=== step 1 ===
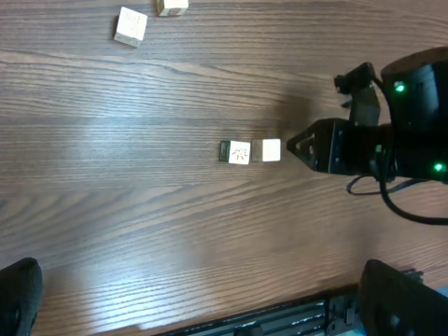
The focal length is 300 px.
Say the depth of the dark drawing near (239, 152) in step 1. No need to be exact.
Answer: 409 millimetres
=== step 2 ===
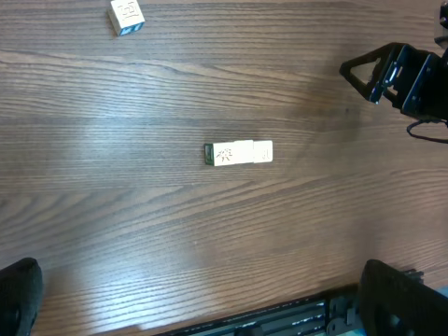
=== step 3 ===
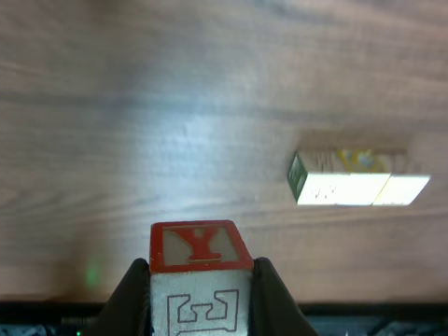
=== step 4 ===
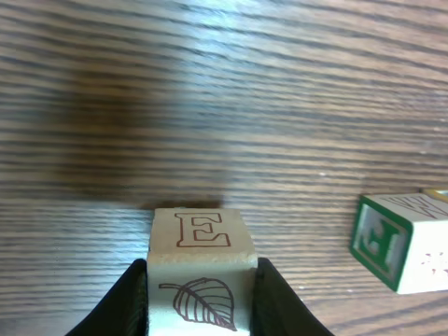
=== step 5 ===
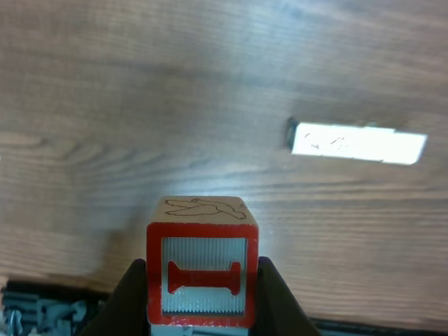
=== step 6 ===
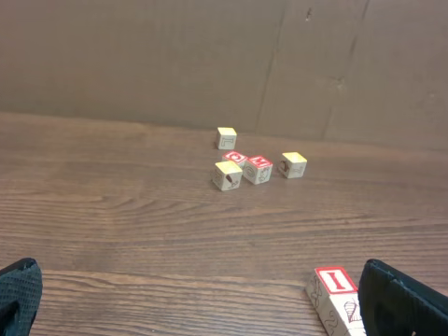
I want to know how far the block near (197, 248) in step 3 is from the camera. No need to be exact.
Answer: 95 millimetres
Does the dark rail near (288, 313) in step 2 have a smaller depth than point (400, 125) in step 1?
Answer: no
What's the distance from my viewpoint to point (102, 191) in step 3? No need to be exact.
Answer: 242 millimetres
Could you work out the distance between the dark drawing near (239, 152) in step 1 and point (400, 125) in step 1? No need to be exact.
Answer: 182 millimetres
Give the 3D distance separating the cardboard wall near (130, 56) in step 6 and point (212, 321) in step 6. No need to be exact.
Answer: 473 millimetres
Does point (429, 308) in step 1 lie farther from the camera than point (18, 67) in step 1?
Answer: no
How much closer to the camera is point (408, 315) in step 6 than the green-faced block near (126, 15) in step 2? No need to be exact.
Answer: 255 millimetres
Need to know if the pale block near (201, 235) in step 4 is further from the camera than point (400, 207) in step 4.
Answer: no
